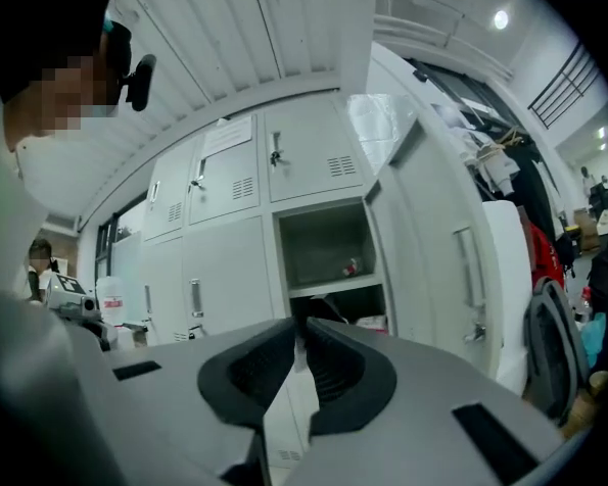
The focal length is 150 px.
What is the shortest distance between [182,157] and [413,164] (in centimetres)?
80.7

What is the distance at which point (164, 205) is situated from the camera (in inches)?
19.01

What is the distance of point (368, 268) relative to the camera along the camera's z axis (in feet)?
1.939

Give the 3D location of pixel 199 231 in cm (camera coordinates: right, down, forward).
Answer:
(-32.4, -3.8, 42.7)

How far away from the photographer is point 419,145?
6.52 inches

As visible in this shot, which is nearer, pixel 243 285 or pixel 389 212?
pixel 389 212

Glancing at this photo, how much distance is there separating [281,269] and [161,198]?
601 mm

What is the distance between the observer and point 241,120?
1.650 feet

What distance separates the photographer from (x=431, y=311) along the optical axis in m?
0.195

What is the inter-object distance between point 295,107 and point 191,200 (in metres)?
0.514

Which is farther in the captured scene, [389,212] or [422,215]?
[389,212]

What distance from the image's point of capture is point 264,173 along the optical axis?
433mm

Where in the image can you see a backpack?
[554,344]

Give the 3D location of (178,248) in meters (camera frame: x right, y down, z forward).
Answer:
(-0.418, 0.017, 0.430)

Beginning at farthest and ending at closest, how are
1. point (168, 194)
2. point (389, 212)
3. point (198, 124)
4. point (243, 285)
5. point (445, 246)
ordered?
point (198, 124) → point (168, 194) → point (243, 285) → point (389, 212) → point (445, 246)

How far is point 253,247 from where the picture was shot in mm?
390

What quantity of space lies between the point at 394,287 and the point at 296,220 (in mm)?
325

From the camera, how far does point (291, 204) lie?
0.400 m
